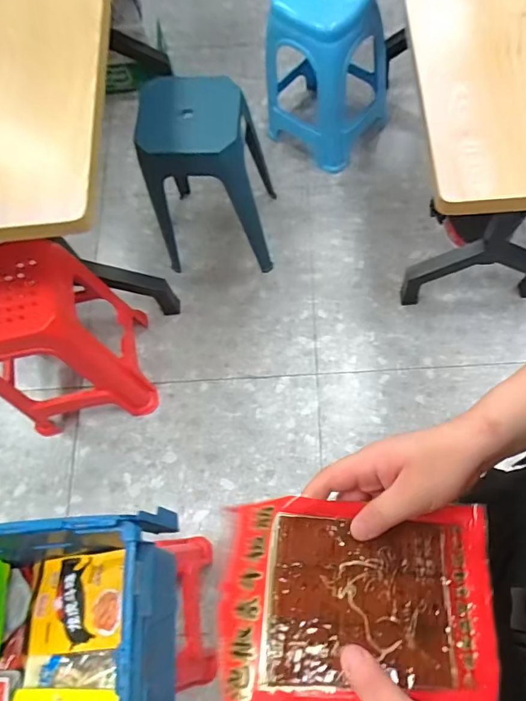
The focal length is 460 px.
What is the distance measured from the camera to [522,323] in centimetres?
152.6

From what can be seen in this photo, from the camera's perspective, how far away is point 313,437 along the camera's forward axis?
4.768ft

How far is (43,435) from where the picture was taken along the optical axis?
62.39 inches

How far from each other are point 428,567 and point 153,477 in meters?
1.242

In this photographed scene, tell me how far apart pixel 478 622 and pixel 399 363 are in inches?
49.72

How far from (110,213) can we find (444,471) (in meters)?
1.856

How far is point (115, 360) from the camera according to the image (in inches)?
55.47

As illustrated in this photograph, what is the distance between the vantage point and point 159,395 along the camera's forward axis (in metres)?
1.577

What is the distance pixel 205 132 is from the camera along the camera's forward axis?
4.720 feet

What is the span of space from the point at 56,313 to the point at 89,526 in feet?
2.384

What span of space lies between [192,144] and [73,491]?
1.065 m

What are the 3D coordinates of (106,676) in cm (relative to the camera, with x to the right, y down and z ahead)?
(-26.2, 54.8, 71.5)

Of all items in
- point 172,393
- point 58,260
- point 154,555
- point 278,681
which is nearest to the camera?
point 278,681

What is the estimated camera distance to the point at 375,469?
0.340m

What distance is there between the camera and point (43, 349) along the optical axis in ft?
4.150

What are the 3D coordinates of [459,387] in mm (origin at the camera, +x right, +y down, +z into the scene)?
(654, 129, 1436)

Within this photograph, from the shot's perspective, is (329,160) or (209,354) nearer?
(209,354)

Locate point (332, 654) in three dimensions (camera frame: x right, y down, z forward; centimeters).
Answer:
(4.9, 22.2, 29.2)

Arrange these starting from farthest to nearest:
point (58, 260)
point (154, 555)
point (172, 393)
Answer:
point (172, 393) > point (58, 260) > point (154, 555)

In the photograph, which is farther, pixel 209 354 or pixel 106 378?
pixel 209 354

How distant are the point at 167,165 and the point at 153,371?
62.4 centimetres

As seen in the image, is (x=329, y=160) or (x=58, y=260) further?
(x=329, y=160)

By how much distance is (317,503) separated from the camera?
1.141 feet
